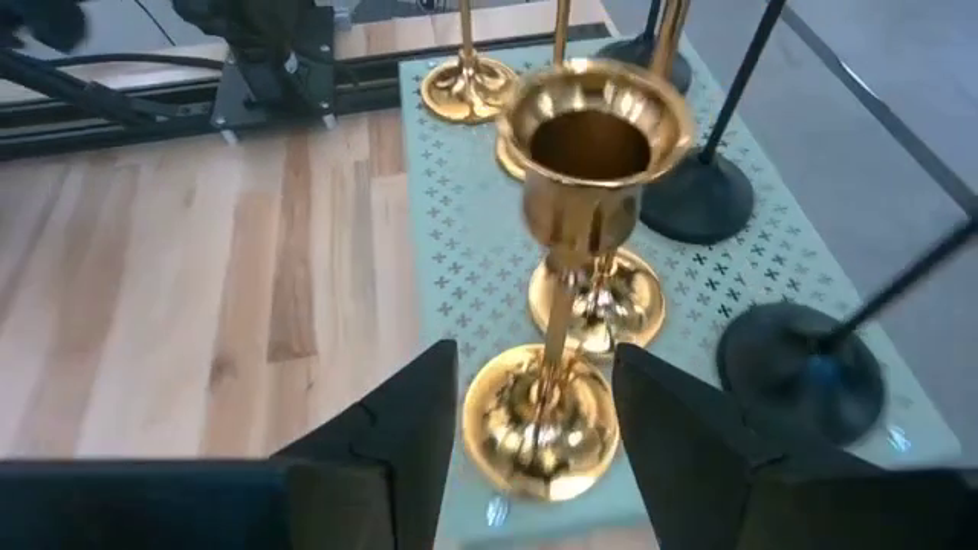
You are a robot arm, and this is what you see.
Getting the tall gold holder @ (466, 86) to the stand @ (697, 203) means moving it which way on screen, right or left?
right
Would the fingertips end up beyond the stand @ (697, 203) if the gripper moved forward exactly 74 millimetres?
no
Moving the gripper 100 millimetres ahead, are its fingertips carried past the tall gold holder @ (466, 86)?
no
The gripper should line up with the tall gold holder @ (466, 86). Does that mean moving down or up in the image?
up
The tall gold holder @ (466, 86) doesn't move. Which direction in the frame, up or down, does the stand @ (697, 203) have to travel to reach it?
up
